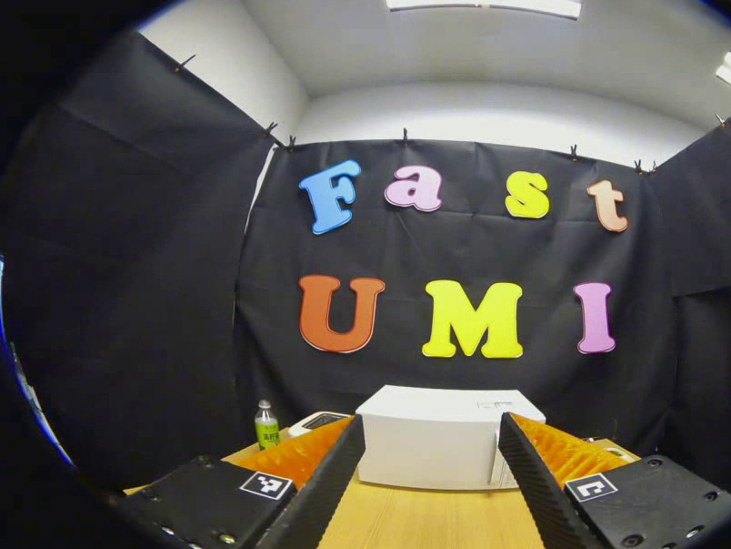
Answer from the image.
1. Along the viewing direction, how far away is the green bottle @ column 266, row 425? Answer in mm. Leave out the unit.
592
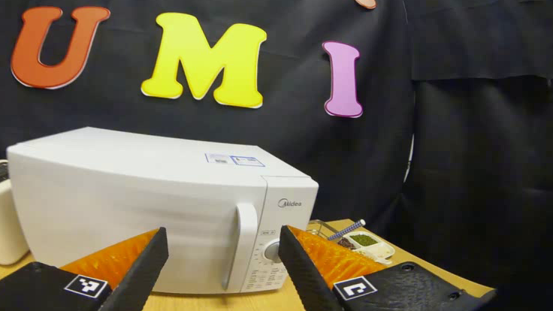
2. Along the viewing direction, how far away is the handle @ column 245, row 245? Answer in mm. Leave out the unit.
260
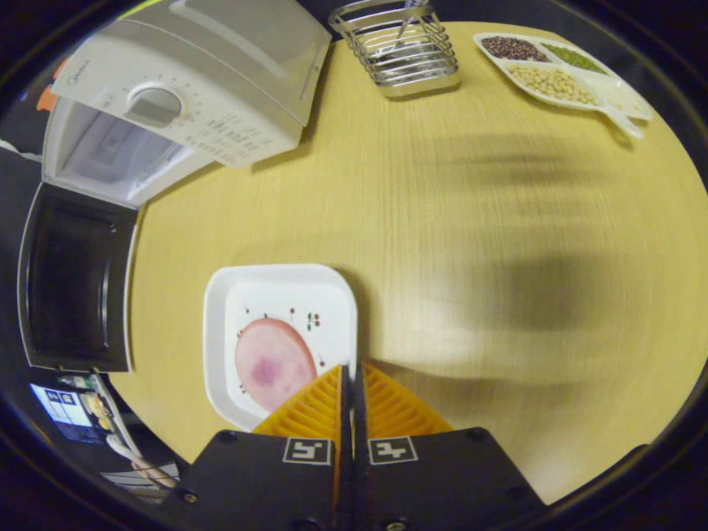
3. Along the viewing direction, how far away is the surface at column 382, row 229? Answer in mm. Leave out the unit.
164
